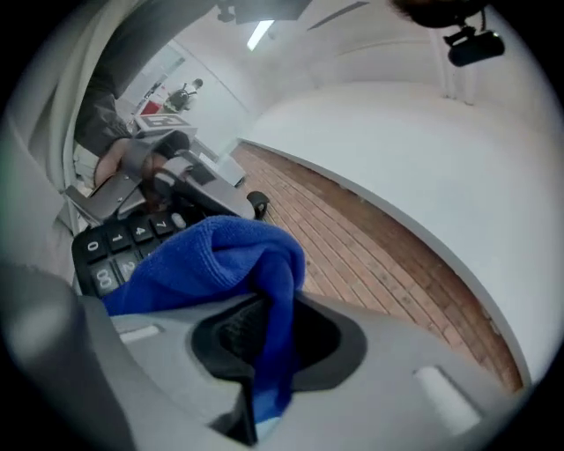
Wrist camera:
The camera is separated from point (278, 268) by 9.7 cm.
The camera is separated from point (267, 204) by 117.9 cm.
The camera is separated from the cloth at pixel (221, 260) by 8.4 cm.
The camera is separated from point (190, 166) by 11.2 cm.
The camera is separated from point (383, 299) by 44.6 cm.
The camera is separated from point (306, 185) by 101.2 cm.
